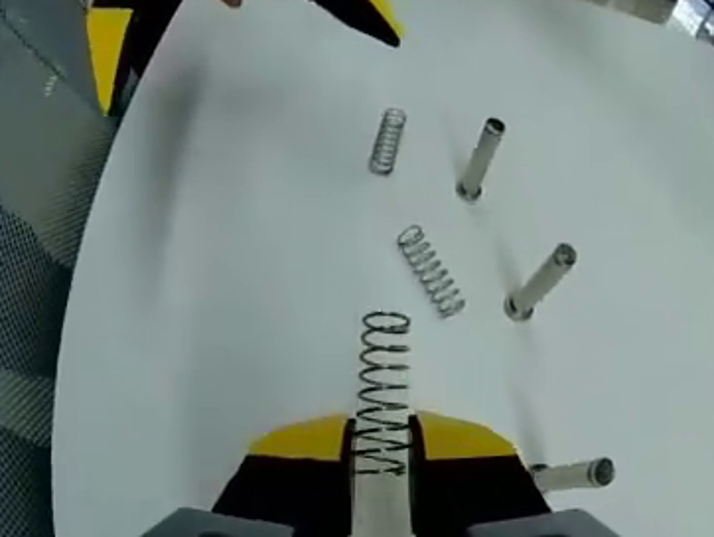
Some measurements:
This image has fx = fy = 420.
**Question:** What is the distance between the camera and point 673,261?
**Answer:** Point 673,261 has a depth from the camera of 9.6 in.

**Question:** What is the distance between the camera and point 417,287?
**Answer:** Point 417,287 has a depth from the camera of 8.7 in.

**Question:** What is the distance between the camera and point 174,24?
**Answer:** Point 174,24 has a depth from the camera of 13.6 in.

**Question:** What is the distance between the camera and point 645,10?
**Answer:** Point 645,10 has a depth from the camera of 102.2 in.

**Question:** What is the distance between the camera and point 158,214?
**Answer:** Point 158,214 has a depth from the camera of 9.1 in.

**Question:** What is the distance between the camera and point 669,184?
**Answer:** Point 669,184 has a depth from the camera of 11.3 in.

